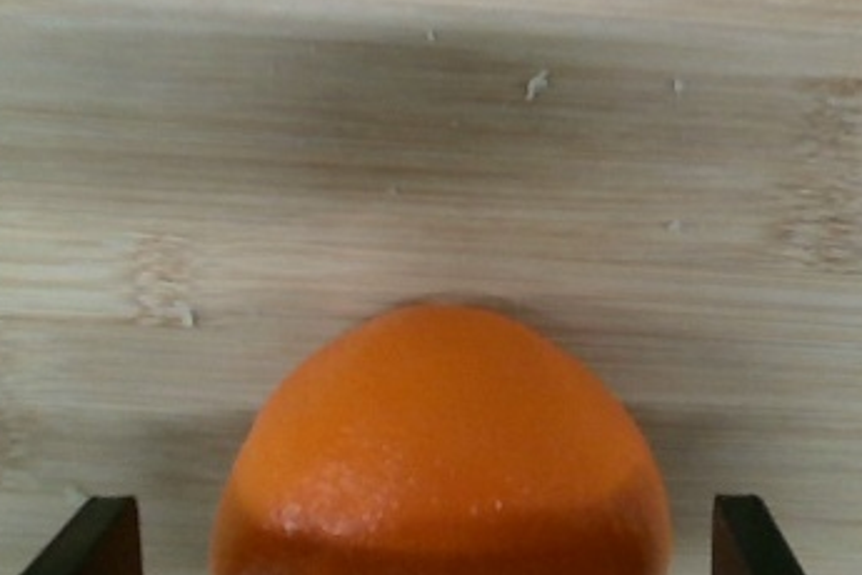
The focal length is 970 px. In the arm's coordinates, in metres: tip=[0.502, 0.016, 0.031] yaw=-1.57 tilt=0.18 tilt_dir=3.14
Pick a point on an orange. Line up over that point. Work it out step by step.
Orange: pixel (440, 521)
Going straight down, the gripper lands at: (429, 517)
Error right in the image ≈ 0.004 m
Error up in the image ≈ 0.018 m
Image right, in the arm's axes = (cos(yaw), sin(yaw)) = (cos(-1.57), sin(-1.57)) = (0.001, -1.000)
Image up, in the arm's axes = (-sin(yaw), cos(yaw)) = (1.000, 0.001)
Move = error right × image right + error up × image up = 0.004 × (0.001, -1.000) + 0.018 × (1.000, 0.001) = (0.018, -0.004) m
Goal = tip + move = (0.502, 0.016) + (0.018, -0.004) = (0.520, 0.012) m
Length of the move = √(0.018² + (-0.004)²) = 0.018 m
Lined up before moving (within 0.02 m)? 0.018 < 0.02, so yes
